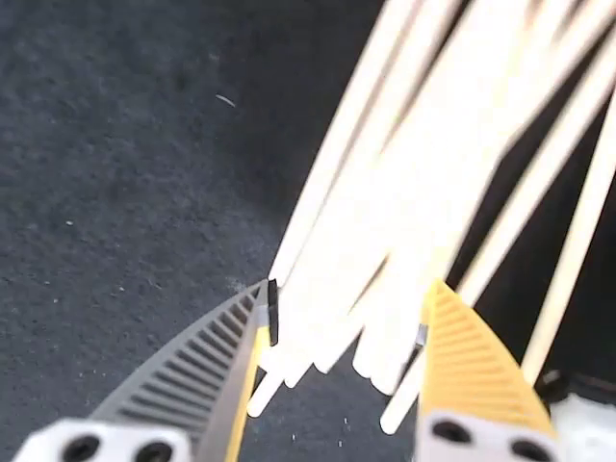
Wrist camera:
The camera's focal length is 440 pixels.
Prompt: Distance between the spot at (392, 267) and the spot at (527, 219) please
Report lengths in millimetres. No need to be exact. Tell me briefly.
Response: Roughly 44 millimetres.

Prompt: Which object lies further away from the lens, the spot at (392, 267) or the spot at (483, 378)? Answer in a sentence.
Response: The spot at (392, 267) is farther.

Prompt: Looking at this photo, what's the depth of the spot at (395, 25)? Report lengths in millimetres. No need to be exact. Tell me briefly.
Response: Estimated at 118 millimetres.

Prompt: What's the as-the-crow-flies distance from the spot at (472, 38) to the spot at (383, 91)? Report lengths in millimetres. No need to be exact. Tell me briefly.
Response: Around 26 millimetres, point to point.

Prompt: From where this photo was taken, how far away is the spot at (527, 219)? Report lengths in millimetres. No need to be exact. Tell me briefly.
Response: 137 millimetres or so.

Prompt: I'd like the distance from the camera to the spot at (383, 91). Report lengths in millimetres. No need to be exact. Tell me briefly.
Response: Estimated at 125 millimetres.

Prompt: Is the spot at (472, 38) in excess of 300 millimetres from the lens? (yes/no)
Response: no

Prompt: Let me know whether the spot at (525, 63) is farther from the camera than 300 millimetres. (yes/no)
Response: no

